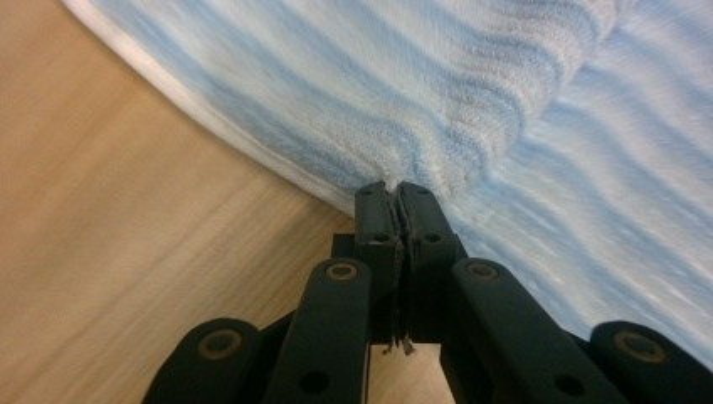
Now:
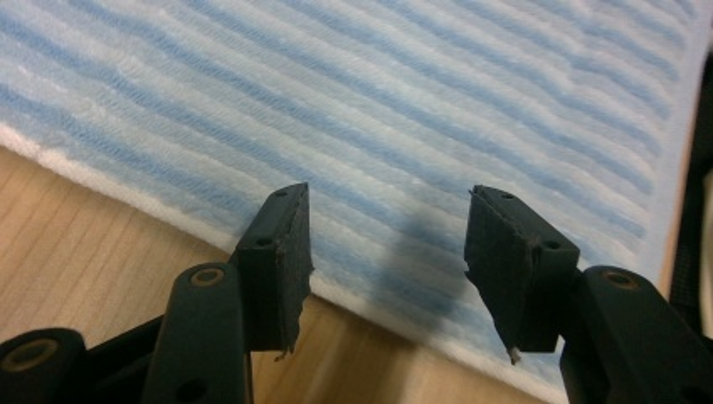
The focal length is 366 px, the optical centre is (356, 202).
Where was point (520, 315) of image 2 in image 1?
on the gripper
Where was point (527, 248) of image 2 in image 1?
on the gripper
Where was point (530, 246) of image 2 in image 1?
on the gripper
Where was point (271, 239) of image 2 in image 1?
on the gripper
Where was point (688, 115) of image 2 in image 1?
out of view
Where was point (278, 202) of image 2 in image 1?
on the gripper
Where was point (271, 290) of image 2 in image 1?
on the gripper
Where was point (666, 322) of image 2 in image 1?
on the gripper
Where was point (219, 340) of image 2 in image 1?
on the gripper
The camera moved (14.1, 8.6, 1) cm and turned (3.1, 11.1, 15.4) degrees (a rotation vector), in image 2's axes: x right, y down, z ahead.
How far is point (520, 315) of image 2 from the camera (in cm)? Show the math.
Match in image 1: it moves with the camera, so can't triangulate
Depth by eye: about 7.4 cm
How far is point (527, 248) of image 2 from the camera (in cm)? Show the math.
Match in image 1: it moves with the camera, so can't triangulate
Depth by eye: about 7.2 cm
